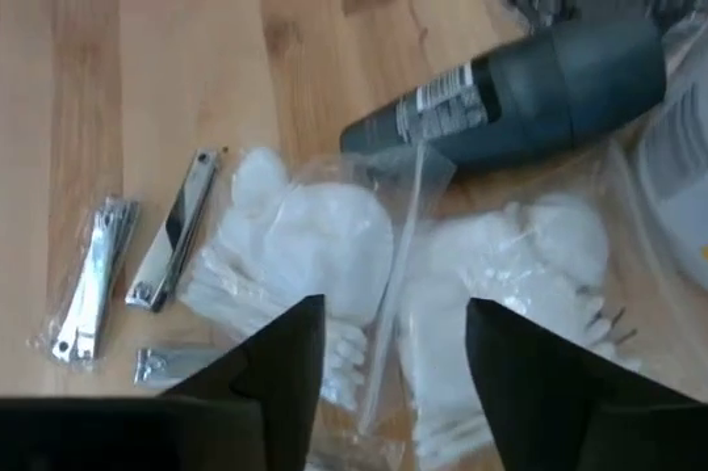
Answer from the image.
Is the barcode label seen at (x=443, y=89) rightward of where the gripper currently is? Yes.
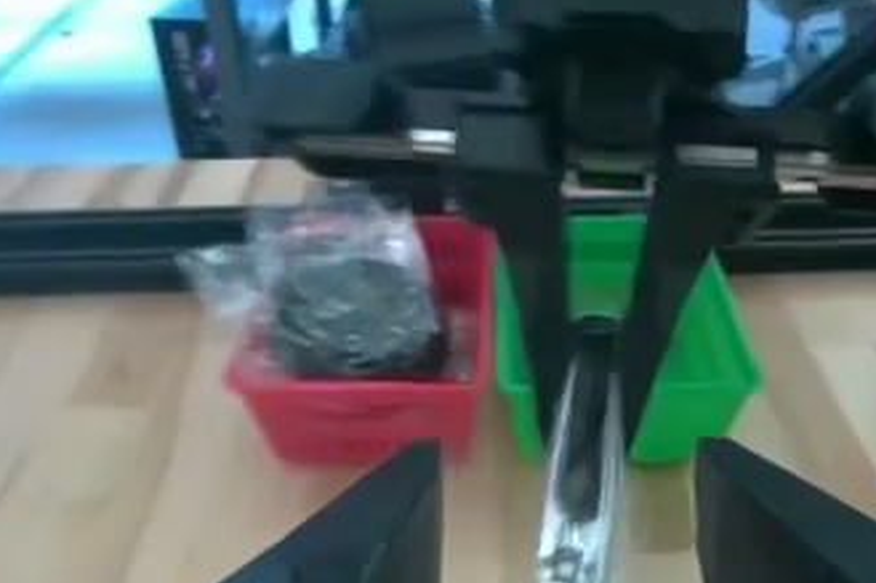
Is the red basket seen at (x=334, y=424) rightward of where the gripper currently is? No.
